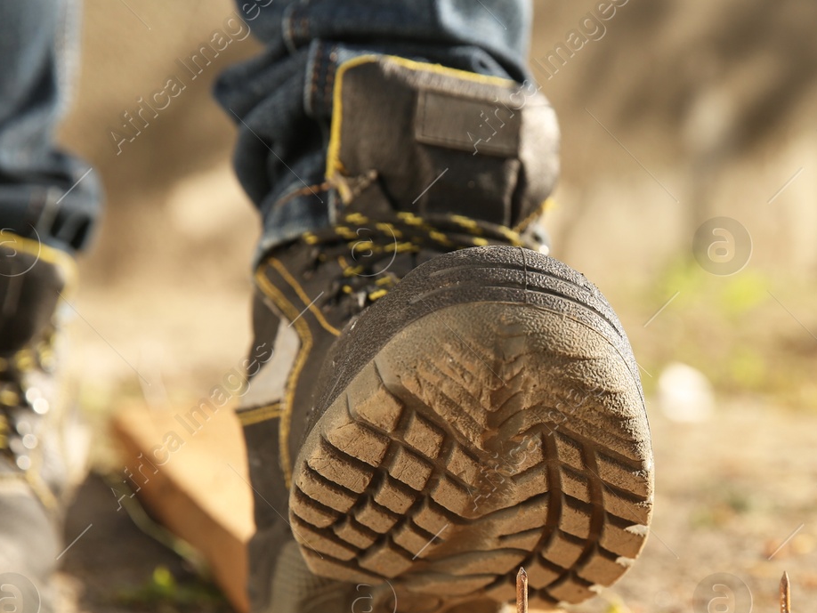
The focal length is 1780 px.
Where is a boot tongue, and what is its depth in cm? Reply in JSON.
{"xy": [441, 141], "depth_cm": 58.8}
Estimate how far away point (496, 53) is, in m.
0.623
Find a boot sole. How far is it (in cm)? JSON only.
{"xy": [477, 469], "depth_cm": 52.5}
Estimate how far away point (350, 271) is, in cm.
59.0
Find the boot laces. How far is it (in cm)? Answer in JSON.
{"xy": [397, 239], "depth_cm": 59.3}
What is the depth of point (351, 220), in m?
0.599
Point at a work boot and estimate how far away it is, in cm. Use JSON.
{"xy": [435, 382], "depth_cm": 51.0}
